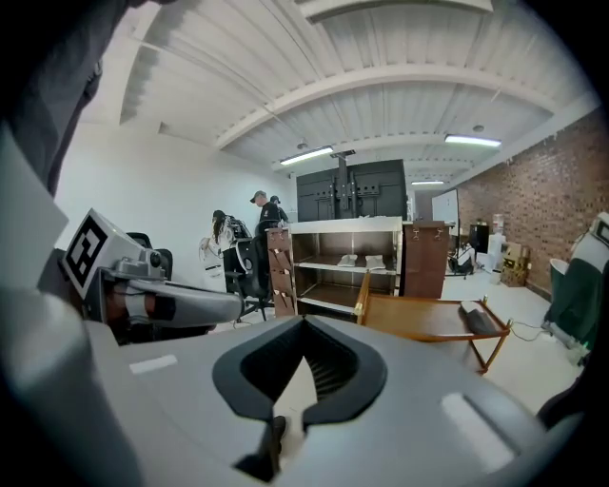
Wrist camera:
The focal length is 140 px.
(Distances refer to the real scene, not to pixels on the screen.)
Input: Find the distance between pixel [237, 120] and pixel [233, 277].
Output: About 8.0ft apart.
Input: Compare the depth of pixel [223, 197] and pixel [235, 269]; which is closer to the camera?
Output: Pixel [235, 269] sits closer.
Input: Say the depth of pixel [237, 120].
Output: It's roughly 5.9ft from the lens.
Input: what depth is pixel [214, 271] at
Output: Depth: 6.7ft.
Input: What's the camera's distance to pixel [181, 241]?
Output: It's 5.9ft away.
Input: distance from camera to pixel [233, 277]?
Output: Close to 4.5ft.
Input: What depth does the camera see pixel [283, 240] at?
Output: Approximately 3.7ft.
